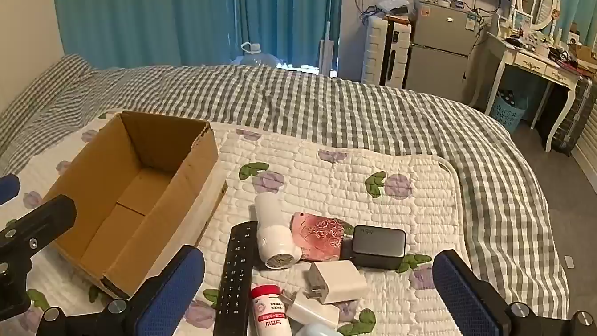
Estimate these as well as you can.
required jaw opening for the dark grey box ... 0.066 metres.
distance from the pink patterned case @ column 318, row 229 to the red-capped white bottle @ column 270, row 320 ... 0.139 metres.
